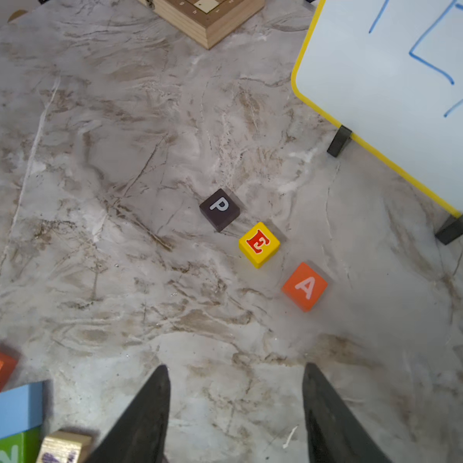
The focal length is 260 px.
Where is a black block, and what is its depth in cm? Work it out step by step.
Position in the image: (220, 209)
Edges: (209, 197), (231, 222)
Span in the image = sqrt((231 - 209)^2 + (222 - 197)^2) = 33 px
Physical span: about 3.3 cm
Depth = focal length * physical span / span in the image = 260 * 3.3 / 33 = 26.0 cm
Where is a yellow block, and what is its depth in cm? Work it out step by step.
Position in the image: (258, 243)
Edges: (247, 232), (270, 257)
Span in the image = sqrt((270 - 247)^2 + (257 - 232)^2) = 34 px
Physical span: about 3.0 cm
Depth = focal length * physical span / span in the image = 260 * 3.0 / 34 = 22.9 cm
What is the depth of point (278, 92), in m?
0.332
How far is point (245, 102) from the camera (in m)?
0.327
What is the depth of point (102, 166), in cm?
29.6
